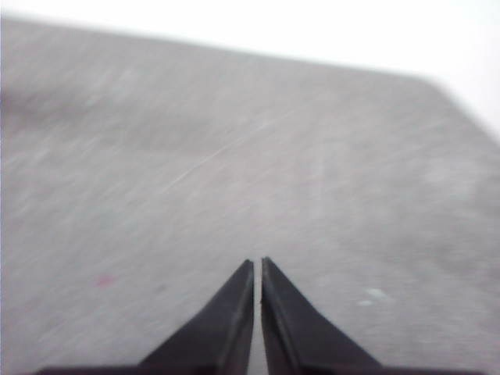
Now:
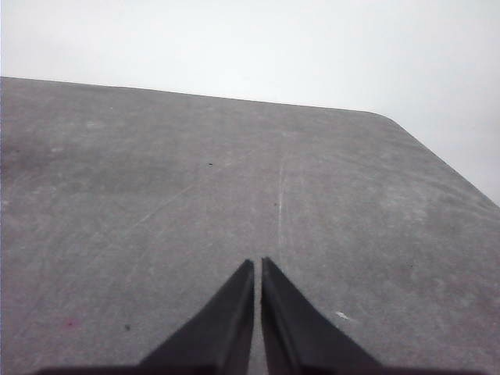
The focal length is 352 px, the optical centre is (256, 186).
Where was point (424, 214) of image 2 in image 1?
[471, 191]
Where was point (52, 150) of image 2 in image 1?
[88, 100]
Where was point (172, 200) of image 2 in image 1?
[206, 160]
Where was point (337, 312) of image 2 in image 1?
[373, 289]
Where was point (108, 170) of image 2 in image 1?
[143, 125]
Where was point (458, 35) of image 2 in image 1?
out of view
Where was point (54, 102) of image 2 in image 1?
[89, 50]
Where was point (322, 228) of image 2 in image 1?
[360, 200]
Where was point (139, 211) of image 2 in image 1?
[173, 170]
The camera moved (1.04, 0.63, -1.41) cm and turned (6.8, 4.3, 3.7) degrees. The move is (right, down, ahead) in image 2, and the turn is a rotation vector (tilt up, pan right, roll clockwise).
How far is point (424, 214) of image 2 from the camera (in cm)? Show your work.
In image 1: (471, 191)
Lens distortion: small
With the camera's turn undone = (471, 191) rotated by (-6.8, -4.3, -3.7) degrees = (439, 219)
Disparity in x = 439 - 424 = 15 px
Pixels from centre = 439 - 256 = 183 px
Depth = (focal length × move right - pixels from centre × move ahead) / disparity = (352 × 1.04 - 183 × (-1.41)) / 15 = (366.08 - (-258.03)) / 15 = 624.11 / 15 = 41.6 cm
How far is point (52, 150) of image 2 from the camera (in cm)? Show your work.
In image 1: (88, 100)
Lens distortion: small
With the camera's turn undone = (88, 100) rotated by (-6.8, -4.3, -3.7) degrees = (54, 153)
Disparity in y = 153 - 150 = 3 px, too small to triangulate
Estimated depth ≈ 43.1 cm
